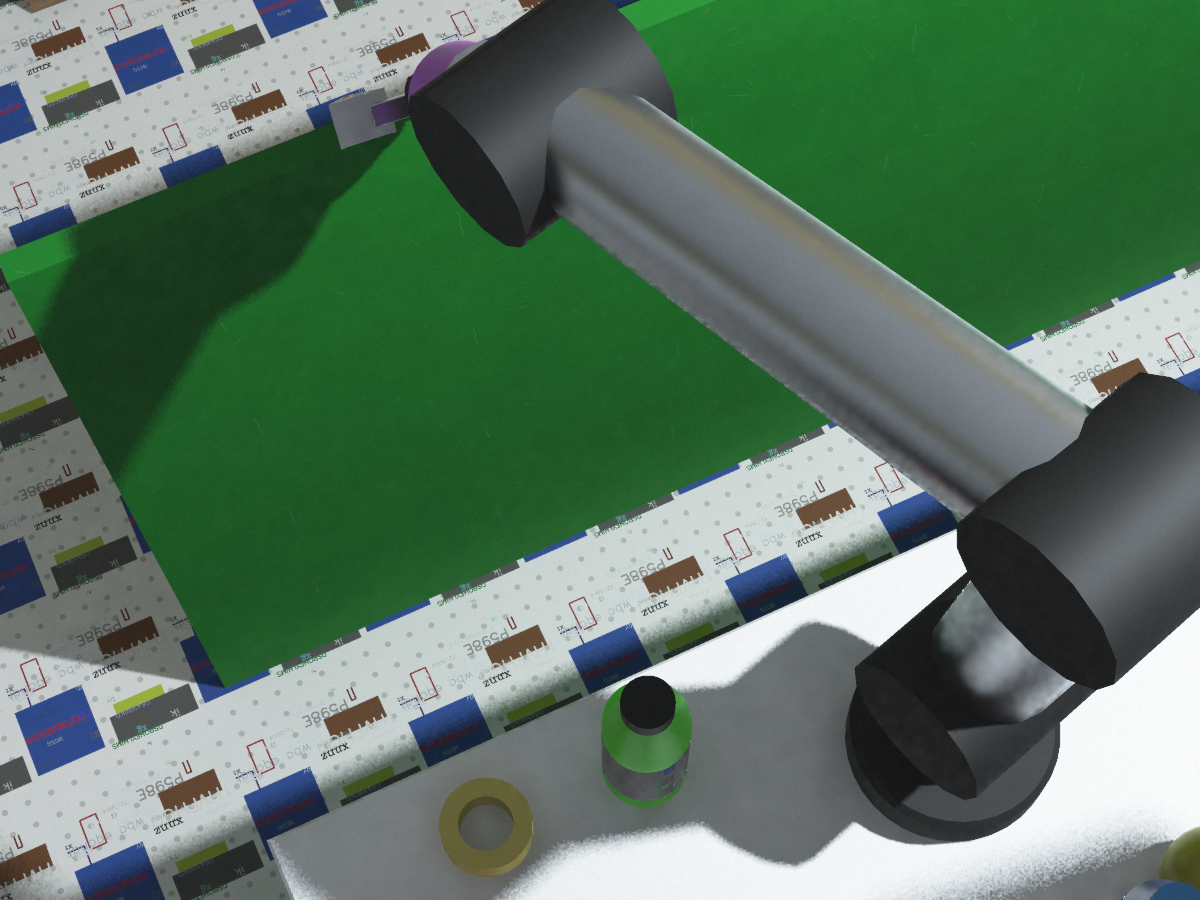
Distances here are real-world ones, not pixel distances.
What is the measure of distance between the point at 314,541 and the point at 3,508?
43.1 cm

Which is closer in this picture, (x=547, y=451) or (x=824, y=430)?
(x=547, y=451)

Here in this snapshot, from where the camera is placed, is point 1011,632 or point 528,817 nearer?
point 1011,632

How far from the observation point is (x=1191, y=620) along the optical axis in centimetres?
134.0

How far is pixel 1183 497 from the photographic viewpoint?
0.90m

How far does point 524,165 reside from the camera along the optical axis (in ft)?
3.52

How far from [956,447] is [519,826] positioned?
0.44 m

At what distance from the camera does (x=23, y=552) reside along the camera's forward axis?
6.856 feet

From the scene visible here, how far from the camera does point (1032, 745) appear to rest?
117.0 centimetres

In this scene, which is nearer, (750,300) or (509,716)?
(750,300)

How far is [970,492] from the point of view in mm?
947

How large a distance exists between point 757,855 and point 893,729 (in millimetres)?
135

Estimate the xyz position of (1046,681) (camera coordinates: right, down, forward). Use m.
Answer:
(0.213, 0.110, 1.054)

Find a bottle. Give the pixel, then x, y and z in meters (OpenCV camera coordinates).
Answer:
(645,741), at (0.025, 0.158, 1.200)

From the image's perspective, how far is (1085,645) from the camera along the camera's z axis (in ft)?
3.00

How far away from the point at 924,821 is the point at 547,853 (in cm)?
21.8

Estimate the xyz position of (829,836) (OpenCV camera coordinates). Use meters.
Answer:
(0.134, 0.225, 1.289)

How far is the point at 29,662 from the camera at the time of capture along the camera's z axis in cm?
204.7
